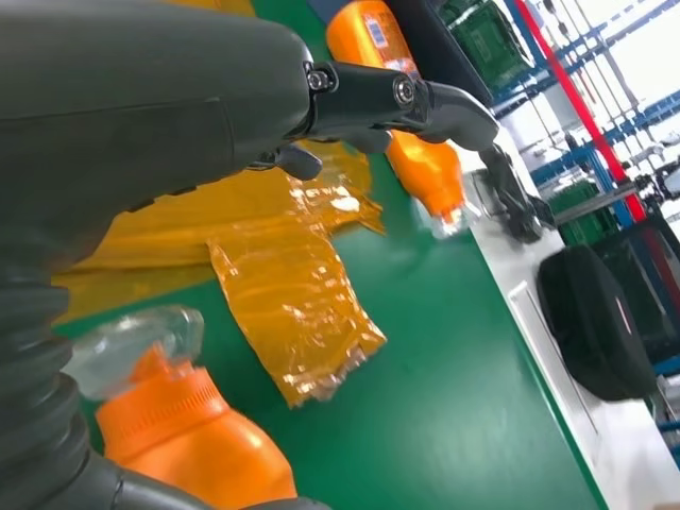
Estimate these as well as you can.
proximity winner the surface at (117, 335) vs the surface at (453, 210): The surface at (117, 335).
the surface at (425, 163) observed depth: 498 mm.
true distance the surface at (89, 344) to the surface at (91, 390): 20 mm.
